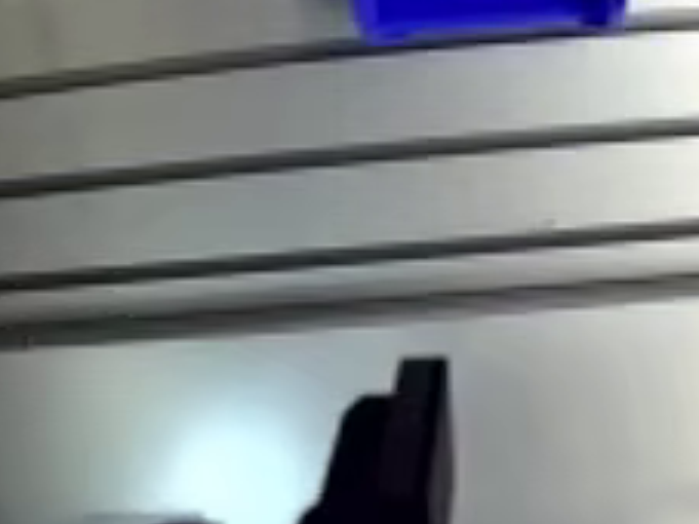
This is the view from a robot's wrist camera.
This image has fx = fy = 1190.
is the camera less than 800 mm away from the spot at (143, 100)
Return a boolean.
True
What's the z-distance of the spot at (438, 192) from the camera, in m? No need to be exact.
0.54 m
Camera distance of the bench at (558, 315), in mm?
552 mm
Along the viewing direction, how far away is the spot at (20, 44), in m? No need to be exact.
0.53 m
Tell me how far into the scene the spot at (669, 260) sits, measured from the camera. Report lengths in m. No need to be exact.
0.54 m
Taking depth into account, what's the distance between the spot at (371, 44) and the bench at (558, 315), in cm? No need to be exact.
15 cm
